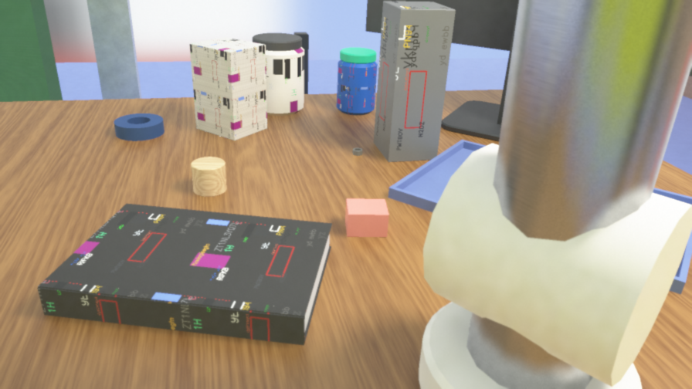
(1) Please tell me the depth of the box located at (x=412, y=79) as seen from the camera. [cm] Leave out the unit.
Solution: 68.8
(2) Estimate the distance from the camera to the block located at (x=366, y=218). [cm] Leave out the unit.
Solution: 54.4
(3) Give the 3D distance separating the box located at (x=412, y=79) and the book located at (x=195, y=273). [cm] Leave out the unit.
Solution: 38.5
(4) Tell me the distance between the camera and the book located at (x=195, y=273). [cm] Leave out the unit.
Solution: 43.9
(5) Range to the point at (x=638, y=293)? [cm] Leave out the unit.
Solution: 25.1
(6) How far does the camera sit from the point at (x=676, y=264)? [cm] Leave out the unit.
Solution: 31.6
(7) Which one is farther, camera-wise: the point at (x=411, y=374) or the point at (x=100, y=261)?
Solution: point at (x=100, y=261)
